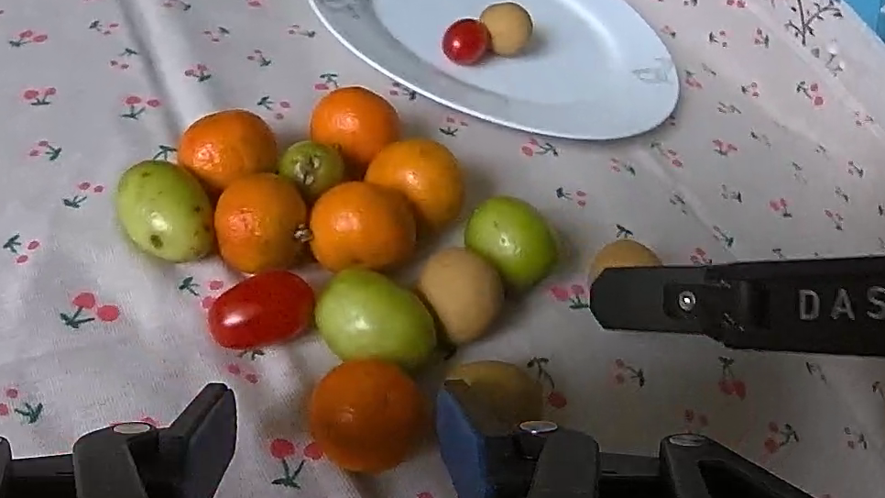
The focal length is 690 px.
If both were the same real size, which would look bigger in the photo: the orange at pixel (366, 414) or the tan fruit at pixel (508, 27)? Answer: The orange.
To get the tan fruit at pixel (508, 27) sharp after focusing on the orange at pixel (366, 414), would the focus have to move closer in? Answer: No.
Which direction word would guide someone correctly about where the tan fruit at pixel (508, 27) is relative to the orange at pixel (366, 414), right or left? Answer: Right.
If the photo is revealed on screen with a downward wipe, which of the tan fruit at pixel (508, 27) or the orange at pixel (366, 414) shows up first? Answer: The tan fruit.
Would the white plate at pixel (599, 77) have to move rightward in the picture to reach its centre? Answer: No.
